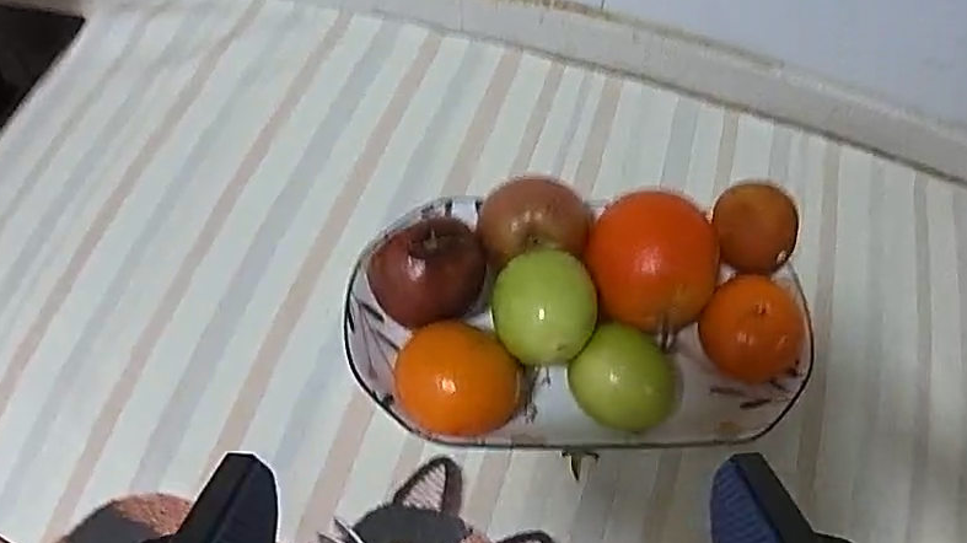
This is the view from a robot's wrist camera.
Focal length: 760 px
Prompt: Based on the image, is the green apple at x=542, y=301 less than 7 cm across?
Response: yes

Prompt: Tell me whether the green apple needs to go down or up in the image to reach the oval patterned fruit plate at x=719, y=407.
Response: down

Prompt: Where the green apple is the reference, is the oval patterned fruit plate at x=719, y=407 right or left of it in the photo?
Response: right

